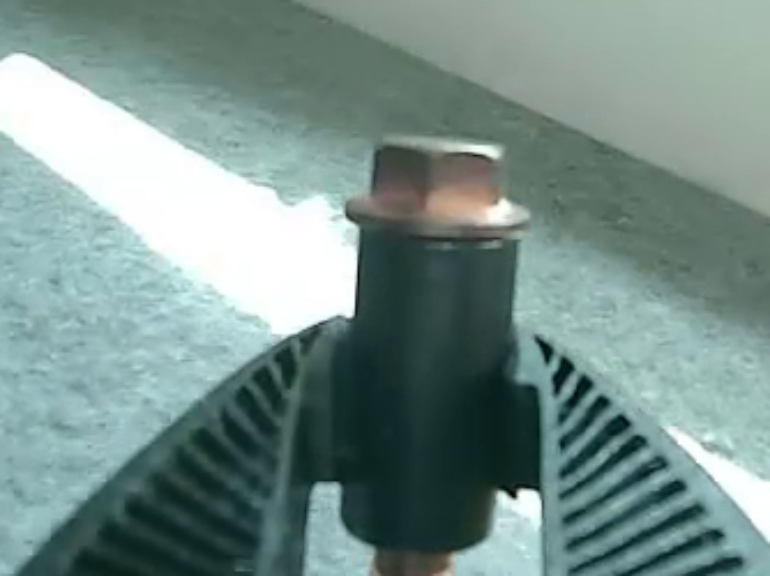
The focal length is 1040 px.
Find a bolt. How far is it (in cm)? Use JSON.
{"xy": [439, 185], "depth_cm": 11.7}
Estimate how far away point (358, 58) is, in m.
0.58
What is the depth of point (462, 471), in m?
0.12
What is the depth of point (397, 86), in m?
0.56
